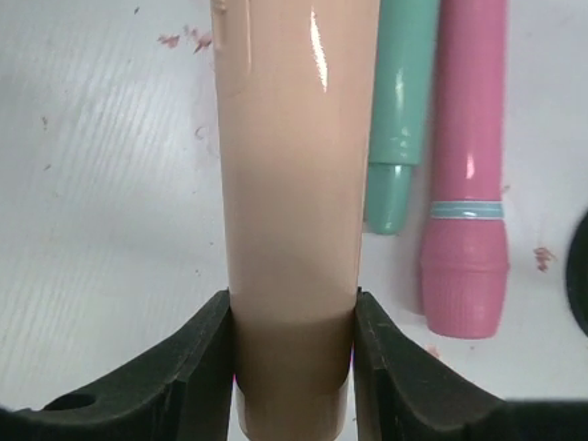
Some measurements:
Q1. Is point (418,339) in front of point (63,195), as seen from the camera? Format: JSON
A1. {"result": false}

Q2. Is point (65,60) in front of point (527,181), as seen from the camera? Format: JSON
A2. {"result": true}

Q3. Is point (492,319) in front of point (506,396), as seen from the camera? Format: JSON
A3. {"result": true}

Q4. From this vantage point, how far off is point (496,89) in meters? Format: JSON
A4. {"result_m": 0.261}

